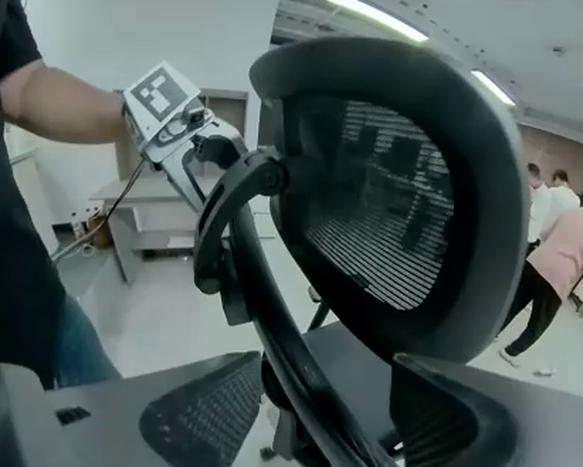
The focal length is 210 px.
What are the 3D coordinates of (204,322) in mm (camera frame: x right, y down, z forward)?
(-559, 551, 1257)

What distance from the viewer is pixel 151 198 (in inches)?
46.48

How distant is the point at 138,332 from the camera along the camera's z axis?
1106 mm

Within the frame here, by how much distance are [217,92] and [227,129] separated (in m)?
1.409

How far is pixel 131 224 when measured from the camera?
57.54 inches

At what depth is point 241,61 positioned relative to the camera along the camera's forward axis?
1.297 m

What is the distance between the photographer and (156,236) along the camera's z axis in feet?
5.115

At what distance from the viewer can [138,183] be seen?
121.4 centimetres

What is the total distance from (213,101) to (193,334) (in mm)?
1502

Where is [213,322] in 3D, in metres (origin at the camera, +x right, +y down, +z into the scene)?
(-0.506, 0.554, 1.267)

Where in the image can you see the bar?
(290, 351)

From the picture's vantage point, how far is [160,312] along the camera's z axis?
1254 millimetres

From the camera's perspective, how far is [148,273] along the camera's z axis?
150.1 centimetres
